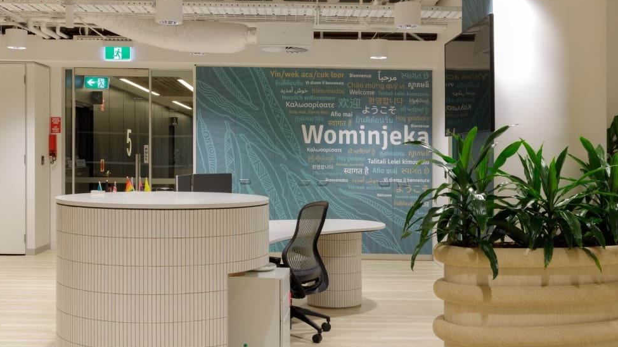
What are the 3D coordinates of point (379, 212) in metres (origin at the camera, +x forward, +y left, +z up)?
(9.08, -0.96, -0.53)

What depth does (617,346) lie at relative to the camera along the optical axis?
3.49m

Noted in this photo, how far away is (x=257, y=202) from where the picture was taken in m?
3.67

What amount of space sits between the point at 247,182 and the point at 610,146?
15.0 ft

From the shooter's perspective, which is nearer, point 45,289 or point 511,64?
point 511,64

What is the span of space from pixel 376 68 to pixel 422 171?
5.05 feet

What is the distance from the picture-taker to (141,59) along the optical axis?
8809 mm

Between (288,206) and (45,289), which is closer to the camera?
(45,289)

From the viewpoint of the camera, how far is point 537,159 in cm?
344

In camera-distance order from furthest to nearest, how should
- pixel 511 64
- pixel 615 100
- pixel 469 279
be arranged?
pixel 615 100, pixel 511 64, pixel 469 279

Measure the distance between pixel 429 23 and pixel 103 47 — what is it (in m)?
4.22

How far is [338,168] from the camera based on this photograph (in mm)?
9071

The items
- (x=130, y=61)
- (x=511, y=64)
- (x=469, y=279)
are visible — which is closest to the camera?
(x=469, y=279)

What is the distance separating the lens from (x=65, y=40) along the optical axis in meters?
8.74

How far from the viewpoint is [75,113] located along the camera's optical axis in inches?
374

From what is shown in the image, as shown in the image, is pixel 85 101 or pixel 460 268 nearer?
pixel 460 268

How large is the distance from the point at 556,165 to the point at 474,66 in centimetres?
126

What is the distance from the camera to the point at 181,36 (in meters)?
7.34

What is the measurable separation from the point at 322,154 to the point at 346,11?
266cm

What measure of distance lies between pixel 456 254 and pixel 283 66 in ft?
20.1

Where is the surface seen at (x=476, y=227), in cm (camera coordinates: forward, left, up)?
(334, -84, -27)

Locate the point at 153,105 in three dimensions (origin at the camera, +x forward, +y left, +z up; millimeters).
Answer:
(9410, 2195, 962)

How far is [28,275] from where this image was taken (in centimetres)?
744
